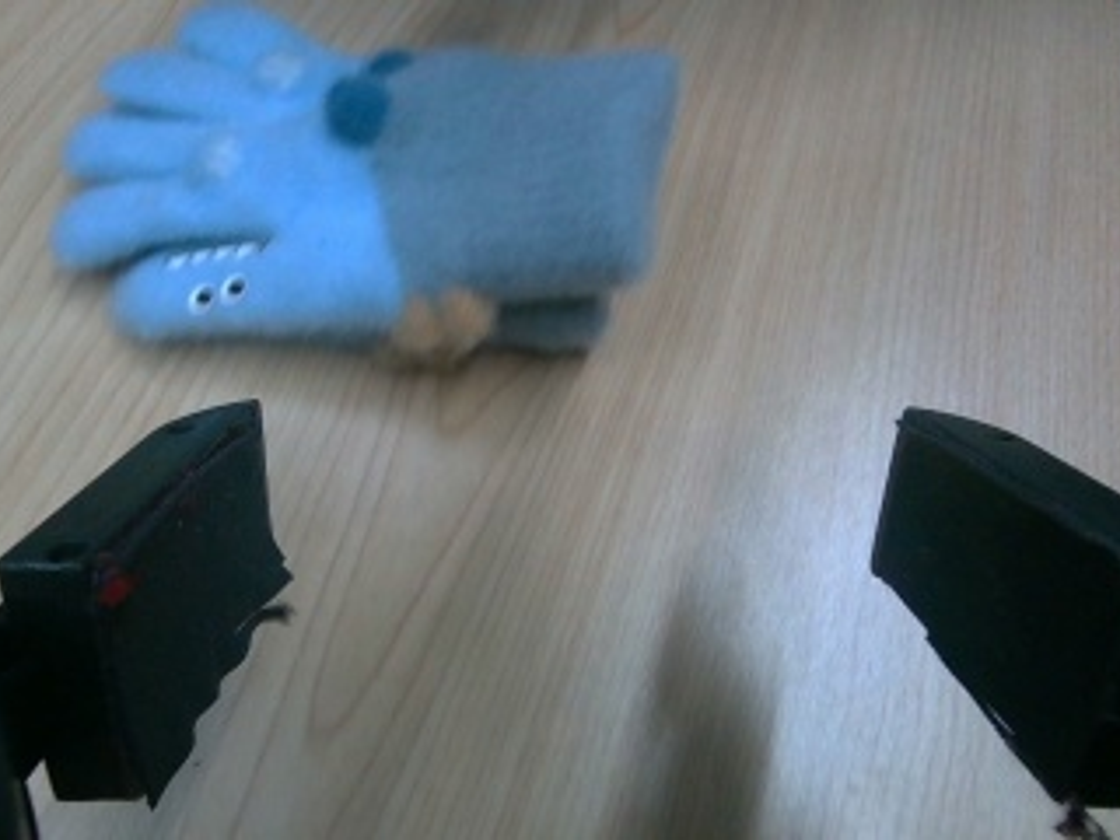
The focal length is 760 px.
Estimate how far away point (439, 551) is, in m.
0.139
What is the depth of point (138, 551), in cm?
6.9
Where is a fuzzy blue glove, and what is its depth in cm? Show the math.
Location: (337, 197)
Edges: (345, 339), (376, 57)
Size in the image = √((376 − 345)² + (339 − 57)²) = 284 px
Physical size ≈ 6.0 cm
Distance from the camera = focal length × physical size / size in the image = 760 × 6.0 / 284 = 16.1 cm
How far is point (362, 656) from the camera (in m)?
0.130
